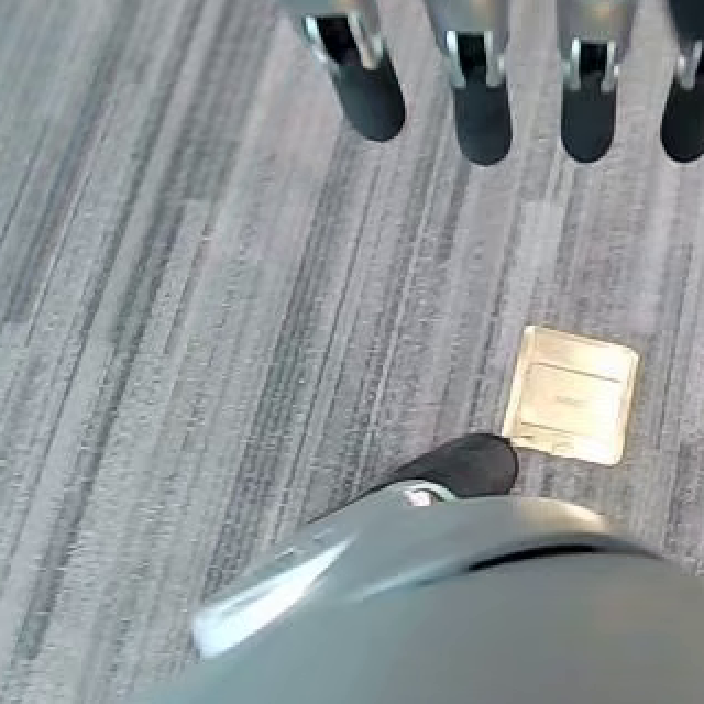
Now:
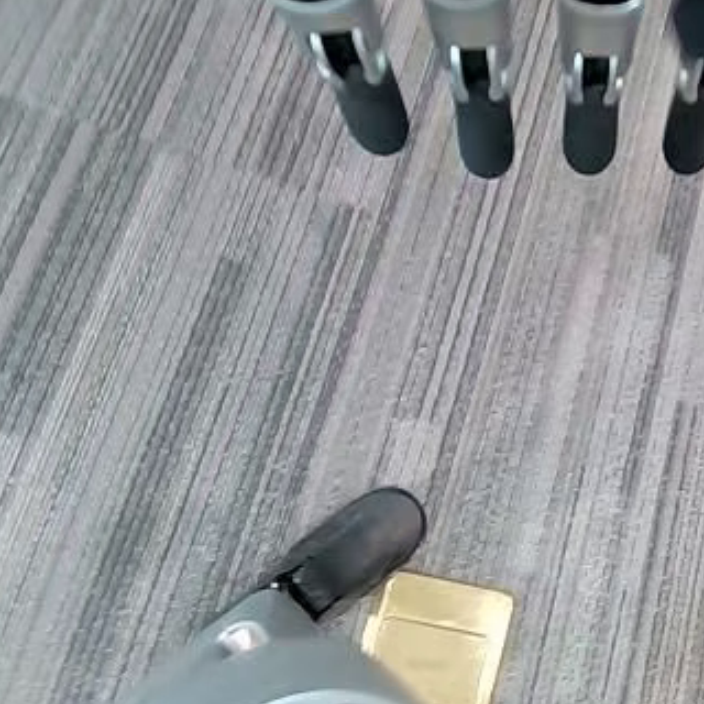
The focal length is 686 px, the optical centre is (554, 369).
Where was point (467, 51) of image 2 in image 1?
on the gripper
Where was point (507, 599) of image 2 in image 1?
[631, 353]
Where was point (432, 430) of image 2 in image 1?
[556, 202]
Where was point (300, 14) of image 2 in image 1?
on the gripper
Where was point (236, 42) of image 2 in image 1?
out of view
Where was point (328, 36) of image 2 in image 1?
on the gripper
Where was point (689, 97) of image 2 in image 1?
on the gripper
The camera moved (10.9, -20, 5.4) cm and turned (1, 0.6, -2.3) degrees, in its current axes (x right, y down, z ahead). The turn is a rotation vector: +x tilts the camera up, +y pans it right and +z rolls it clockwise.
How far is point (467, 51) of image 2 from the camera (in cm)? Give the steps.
In image 1: it moves with the camera, so can't triangulate
Depth by eye ≈ 15.2 cm
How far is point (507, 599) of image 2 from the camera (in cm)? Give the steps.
In image 1: (631, 353)
Lens distortion: small
With the camera's turn undone = (631, 353) rotated by (-1, -0.6, 2.3) degrees = (624, 368)
Shift in y = 368 - 599 = -231 px
Pixels from centre = 368 - 369 = -1 px
Depth = (focal length * move down - pixels from centre * move ahead) / shift = (686 * (-20) - (-1) * 5.4) / (-231) = (-13720 - (-5.4)) / (-231) = -13714.6 / (-231) = 59.4 cm
